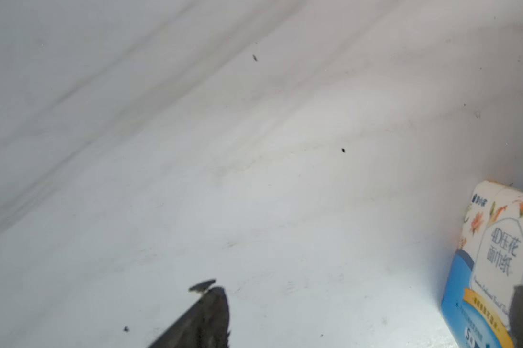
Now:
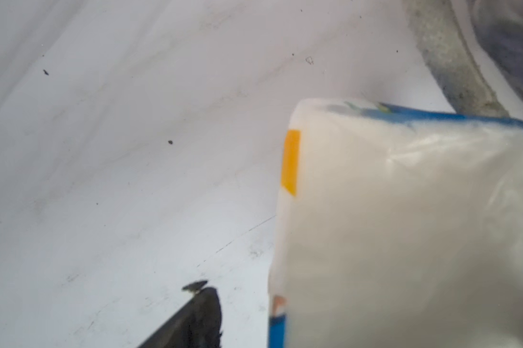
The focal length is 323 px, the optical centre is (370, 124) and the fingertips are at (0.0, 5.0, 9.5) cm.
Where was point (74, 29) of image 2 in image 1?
[287, 28]
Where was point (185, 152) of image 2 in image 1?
[354, 160]
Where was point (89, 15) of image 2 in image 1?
[303, 19]
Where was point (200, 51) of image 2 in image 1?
[387, 78]
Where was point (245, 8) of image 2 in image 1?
[434, 51]
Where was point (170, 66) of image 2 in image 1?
[359, 83]
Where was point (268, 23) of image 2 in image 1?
[450, 71]
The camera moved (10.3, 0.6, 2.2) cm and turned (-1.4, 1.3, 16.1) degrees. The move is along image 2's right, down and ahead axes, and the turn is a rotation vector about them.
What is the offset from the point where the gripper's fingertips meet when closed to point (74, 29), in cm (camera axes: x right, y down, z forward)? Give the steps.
Same point in image 1: (287, 28)
Lens distortion: small
With the camera's turn undone = (287, 28) rotated by (1.4, -1.3, -16.1) degrees = (254, 47)
Shift in x = 254 - 74 = 180 px
Pixels from centre = 254 - 370 = -116 px
Depth = (focal length * move right - pixels from centre * move ahead) / shift = (323 * 10.3 - (-116) * 2.2) / 180 = (3326.9 - (-255.2)) / 180 = 3582.1 / 180 = 19.9 cm
Right of the camera ~ -18.3 cm
Down from the camera ~ -5.5 cm
Offset = (right, down, depth) - fingertips = (-18.3, -5.5, 19.9) - (0.0, 5.0, 9.5) = (-18.3, -10.5, 10.4) cm
If I closed now, would that point be between the fingertips? no
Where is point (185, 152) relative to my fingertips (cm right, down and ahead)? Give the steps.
Same point in image 1: (354, 160)
Lens distortion: small
With the camera's turn undone = (354, 160) rotated by (1.4, -1.3, -16.1) degrees = (356, 156)
Shift in x = 356 - 185 = 171 px
Pixels from centre = 356 - 370 = -14 px
Depth = (focal length * move right - pixels from centre * move ahead) / shift = (323 * 10.3 - (-14) * 2.2) / 171 = (3326.9 - (-30.8)) / 171 = 3357.7 / 171 = 19.6 cm
Right of the camera = (x - centre x) * depth / focal length = (185 - 370) * 19.6 / 323 = -11.2 cm
Down from the camera = (y - centre y) * depth / focal length = (152 - 124) * 19.6 / 323 = 1.7 cm
Offset = (right, down, depth) - fingertips = (-11.2, 1.7, 19.6) - (0.0, 5.0, 9.5) = (-11.2, -3.3, 10.1) cm
If I closed now, would that point be between the fingertips? no
